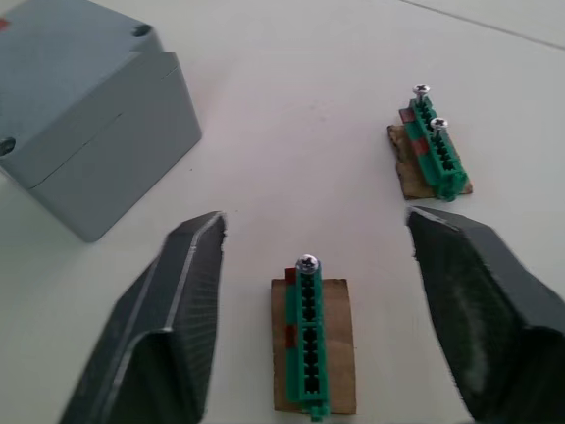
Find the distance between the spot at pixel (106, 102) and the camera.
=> ~13.2 centimetres.
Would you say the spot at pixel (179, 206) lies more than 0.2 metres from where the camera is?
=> No.
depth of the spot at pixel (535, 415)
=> ~6.6 centimetres.
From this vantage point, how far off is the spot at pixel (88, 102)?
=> ~12.7 centimetres.
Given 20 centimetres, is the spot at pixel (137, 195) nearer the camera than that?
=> Yes.
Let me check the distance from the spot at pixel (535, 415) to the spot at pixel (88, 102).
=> ~14.4 centimetres.
